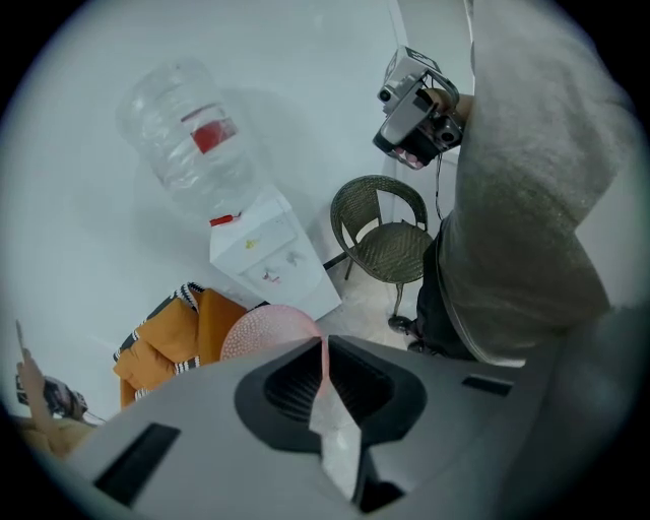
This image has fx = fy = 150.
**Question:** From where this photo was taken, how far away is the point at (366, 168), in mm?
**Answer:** roughly 785 millimetres

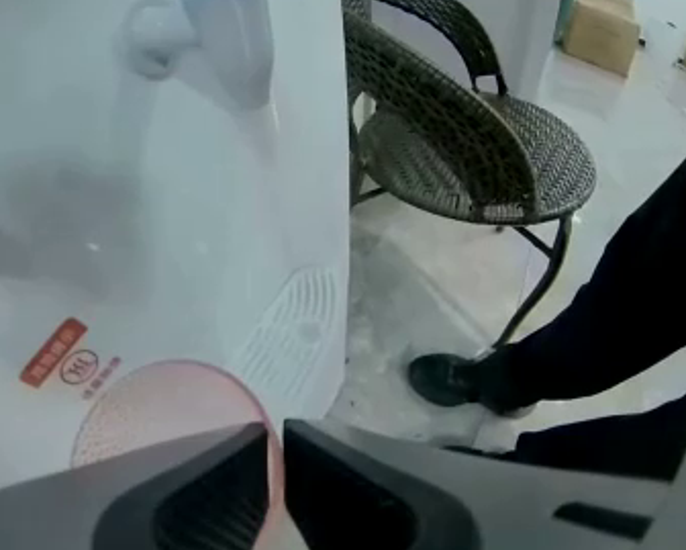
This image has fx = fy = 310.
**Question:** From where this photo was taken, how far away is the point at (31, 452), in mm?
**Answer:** roughly 76 millimetres

